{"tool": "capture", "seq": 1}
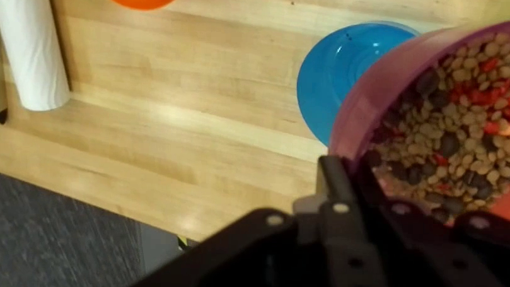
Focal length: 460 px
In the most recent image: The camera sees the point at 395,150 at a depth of 202 millimeters.
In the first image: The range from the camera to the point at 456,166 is 204 millimeters.
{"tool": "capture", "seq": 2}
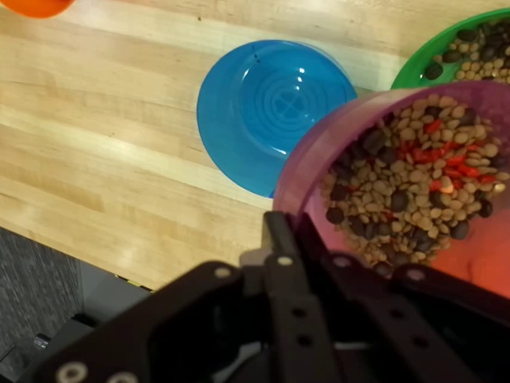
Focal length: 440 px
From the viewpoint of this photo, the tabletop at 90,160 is 450 millimeters away.
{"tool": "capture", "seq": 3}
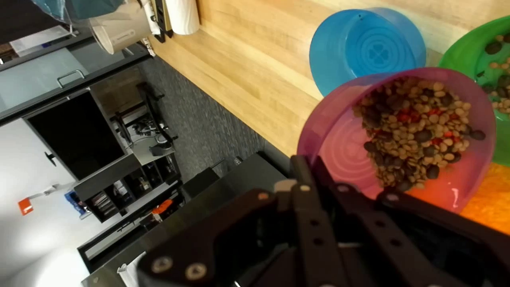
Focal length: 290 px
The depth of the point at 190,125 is 4021 millimeters.
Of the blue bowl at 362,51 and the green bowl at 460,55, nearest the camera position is the green bowl.
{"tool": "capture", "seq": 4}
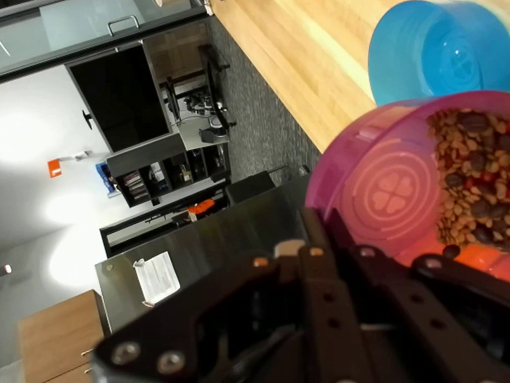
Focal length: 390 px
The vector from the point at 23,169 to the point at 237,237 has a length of 3066 millimeters.
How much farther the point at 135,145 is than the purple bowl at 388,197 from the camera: 4469 millimeters.
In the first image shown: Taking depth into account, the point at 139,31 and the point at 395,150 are 337 millimeters apart.
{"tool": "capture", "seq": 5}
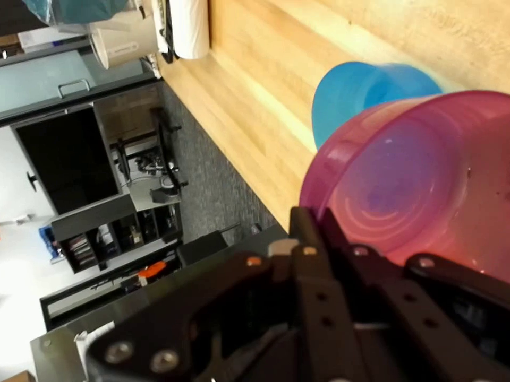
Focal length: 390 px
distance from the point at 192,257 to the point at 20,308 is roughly 2827 millimeters
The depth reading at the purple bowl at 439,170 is 199 millimeters.
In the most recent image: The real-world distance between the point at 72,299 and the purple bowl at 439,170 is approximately 5476 millimeters.
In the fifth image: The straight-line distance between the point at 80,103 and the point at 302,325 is 3749 millimeters.
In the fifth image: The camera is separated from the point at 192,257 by 3374 millimeters.
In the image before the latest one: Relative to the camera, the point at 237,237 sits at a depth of 2592 millimeters.
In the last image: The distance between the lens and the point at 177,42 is 565 millimeters.
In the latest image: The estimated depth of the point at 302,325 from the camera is 86 millimeters.
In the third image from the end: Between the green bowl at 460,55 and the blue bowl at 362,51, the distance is 109 millimeters.
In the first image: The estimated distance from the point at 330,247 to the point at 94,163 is 553 millimeters.
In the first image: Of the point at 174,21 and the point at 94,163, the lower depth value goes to the point at 174,21.
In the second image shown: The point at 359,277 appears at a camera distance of 123 millimeters.
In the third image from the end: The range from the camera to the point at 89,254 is 4539 millimeters.
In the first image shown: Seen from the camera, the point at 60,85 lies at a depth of 518 millimeters.
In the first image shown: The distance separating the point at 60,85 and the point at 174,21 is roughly 168 millimeters.
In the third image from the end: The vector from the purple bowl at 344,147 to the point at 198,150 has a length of 4225 millimeters.
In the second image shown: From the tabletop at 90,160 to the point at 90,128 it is 40 millimeters.
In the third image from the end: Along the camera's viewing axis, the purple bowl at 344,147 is 205 millimeters out.
